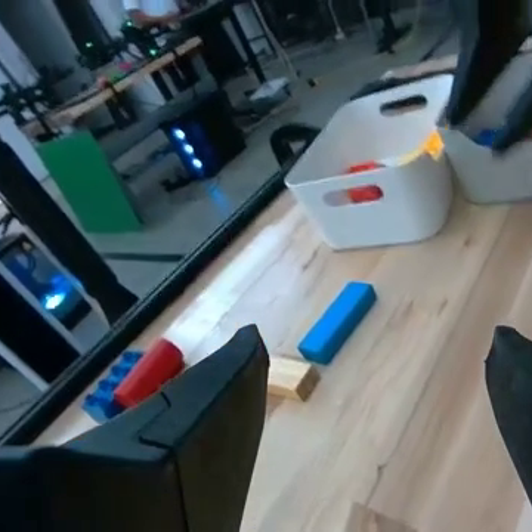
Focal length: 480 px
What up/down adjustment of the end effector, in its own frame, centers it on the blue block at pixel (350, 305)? It's 0.099 m down in the gripper's frame.
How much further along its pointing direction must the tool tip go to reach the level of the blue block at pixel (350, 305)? That'd be 0.250 m.
